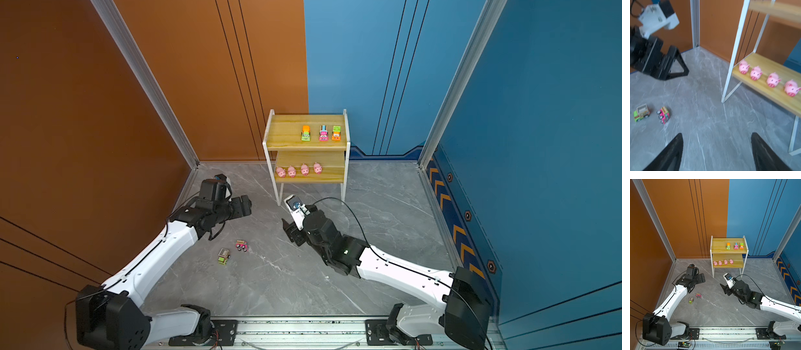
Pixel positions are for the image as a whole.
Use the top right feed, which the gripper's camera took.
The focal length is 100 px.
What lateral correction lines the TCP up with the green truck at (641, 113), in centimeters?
25.1 centimeters to the left
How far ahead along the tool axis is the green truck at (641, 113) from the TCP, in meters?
around 0.187 meters
